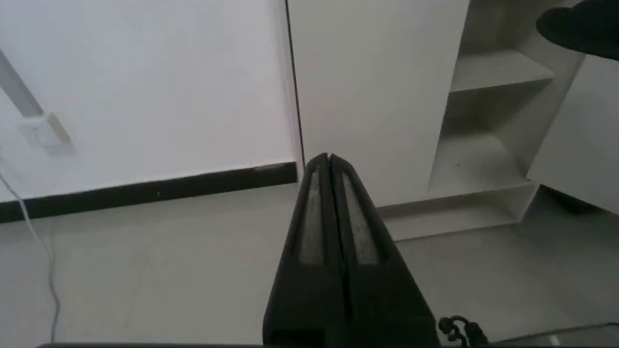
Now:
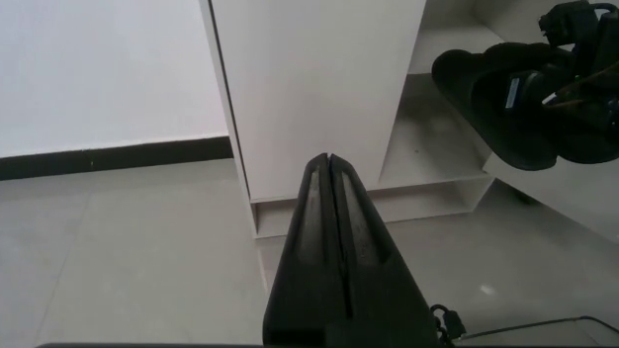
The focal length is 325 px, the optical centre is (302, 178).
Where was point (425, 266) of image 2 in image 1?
[477, 274]
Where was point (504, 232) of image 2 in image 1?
[553, 242]
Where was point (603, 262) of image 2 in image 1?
out of view
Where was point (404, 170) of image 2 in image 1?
[451, 182]
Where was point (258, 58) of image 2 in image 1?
[332, 81]
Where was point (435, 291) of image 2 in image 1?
[490, 297]
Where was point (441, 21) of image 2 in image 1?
[476, 48]
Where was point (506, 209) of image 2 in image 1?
[552, 219]
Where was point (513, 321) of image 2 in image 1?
[575, 327]
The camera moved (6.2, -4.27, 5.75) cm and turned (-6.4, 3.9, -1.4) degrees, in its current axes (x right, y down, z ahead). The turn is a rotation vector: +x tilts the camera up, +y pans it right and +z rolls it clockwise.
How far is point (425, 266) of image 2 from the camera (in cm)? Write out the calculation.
In image 1: (477, 274)
Lens distortion: small
Without the rotation = (477, 274) rotated by (6.4, -3.9, 1.4) degrees = (444, 237)
Shift in y = 237 - 266 = -29 px
Pixels from centre = 237 - 178 = 59 px
Depth = (focal length * move down - pixels from centre * move ahead) / shift = (325 * (-4.27) - 59 * 5.75) / (-29) = (-1387.75 - 339.25) / (-29) = -1727 / (-29) = 59.6 cm
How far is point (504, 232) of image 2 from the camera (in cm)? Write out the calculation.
In image 1: (553, 242)
Lens distortion: small
Without the rotation = (553, 242) rotated by (6.4, -3.9, 1.4) degrees = (515, 208)
Shift in y = 208 - 232 = -24 px
Pixels from centre = 208 - 178 = 30 px
Depth = (focal length * move down - pixels from centre * move ahead) / shift = (325 * (-4.27) - 30 * 5.75) / (-24) = (-1387.75 - 172.5) / (-24) = -1560.25 / (-24) = 65.0 cm
